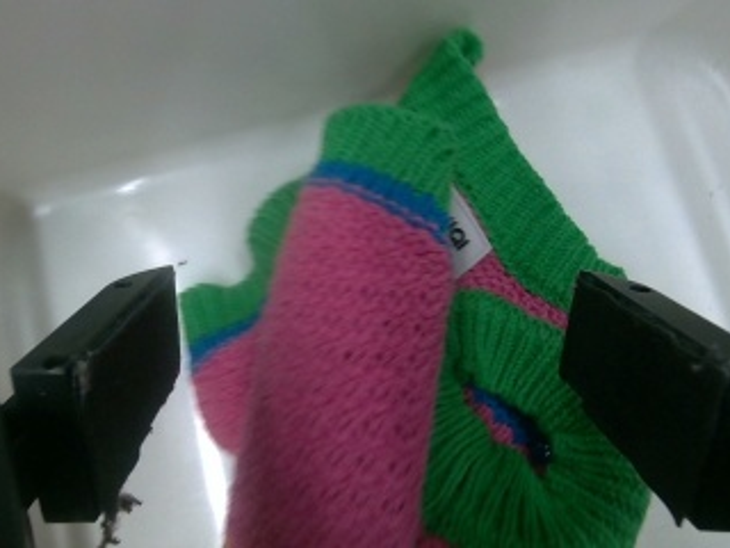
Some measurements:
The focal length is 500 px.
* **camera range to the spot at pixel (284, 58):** 13.8 cm
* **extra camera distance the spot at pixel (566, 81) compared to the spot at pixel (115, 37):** 6.1 cm
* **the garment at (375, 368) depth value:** 11.0 cm
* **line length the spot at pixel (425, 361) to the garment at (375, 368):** 1.3 cm
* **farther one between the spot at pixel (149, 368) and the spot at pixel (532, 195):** the spot at pixel (532, 195)
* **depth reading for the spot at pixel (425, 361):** 11.6 cm
